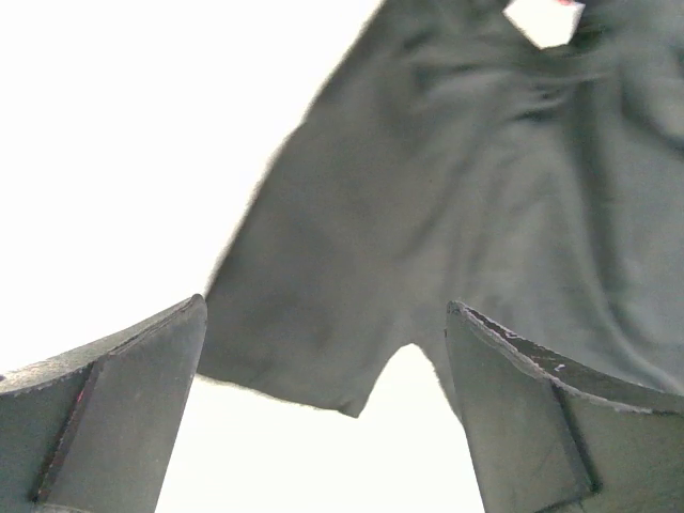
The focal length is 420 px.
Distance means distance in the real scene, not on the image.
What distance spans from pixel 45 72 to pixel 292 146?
0.376 feet

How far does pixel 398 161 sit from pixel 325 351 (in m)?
0.133

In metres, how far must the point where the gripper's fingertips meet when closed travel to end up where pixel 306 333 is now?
0.130

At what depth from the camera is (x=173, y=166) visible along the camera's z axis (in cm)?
21.1

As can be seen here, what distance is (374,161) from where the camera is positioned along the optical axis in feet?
0.817

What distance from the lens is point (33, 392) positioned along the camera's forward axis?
68mm

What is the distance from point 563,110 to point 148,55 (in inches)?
10.23

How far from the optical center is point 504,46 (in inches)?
9.96

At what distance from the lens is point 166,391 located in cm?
11.6

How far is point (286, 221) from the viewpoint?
0.242 m

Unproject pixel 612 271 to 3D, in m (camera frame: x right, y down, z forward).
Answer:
(0.241, 0.011, 0.367)

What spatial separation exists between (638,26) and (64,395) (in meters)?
0.360

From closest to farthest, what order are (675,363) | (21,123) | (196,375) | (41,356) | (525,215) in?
(21,123), (41,356), (196,375), (525,215), (675,363)

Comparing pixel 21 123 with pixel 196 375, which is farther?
pixel 196 375

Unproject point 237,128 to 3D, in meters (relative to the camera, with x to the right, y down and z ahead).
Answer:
(-0.053, -0.067, 0.215)

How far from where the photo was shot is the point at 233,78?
207 mm

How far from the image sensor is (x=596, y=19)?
0.859ft

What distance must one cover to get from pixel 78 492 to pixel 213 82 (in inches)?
7.13

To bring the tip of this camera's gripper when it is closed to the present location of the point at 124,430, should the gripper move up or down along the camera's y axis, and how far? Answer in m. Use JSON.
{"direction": "down", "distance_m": 0.022}

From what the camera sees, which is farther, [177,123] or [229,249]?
[229,249]

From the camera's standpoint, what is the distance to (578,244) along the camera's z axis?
0.338m

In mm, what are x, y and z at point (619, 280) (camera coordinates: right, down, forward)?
(253, 19, 375)

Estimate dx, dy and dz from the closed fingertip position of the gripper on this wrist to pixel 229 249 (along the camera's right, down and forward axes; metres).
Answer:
(-0.057, -0.023, 0.087)

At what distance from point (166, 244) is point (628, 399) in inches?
8.34

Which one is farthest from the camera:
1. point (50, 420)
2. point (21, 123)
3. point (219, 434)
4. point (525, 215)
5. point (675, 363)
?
point (675, 363)

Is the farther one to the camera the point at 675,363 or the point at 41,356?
the point at 675,363

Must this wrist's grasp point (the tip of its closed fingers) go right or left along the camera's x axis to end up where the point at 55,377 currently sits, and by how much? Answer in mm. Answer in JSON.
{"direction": "left", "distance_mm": 47}
